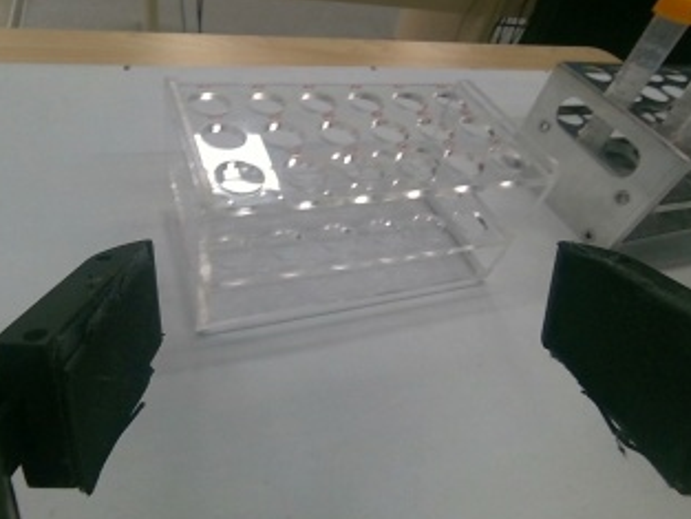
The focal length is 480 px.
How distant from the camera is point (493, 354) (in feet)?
0.759

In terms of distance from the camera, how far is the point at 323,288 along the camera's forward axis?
22.3 cm

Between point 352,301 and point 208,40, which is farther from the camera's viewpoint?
point 208,40

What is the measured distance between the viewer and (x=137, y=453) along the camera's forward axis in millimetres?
160

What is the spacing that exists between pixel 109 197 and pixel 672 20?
0.300 meters

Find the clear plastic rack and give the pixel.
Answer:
(332, 193)

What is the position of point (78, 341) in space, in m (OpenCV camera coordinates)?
(-0.037, 0.011, 0.063)

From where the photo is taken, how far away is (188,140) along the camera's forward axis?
6.72 inches

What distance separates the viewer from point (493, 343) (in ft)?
0.775

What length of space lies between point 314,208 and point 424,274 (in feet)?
0.258

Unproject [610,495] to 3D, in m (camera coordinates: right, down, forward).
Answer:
(0.103, 0.093, 0.197)

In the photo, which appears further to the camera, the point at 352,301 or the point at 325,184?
the point at 352,301

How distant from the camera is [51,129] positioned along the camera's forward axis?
0.262 m

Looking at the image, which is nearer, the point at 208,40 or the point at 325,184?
the point at 325,184

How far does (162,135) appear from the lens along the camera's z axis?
0.929ft

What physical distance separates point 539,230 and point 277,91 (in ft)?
0.619

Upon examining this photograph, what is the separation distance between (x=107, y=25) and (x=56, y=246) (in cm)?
201.6

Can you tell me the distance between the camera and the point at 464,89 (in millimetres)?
253
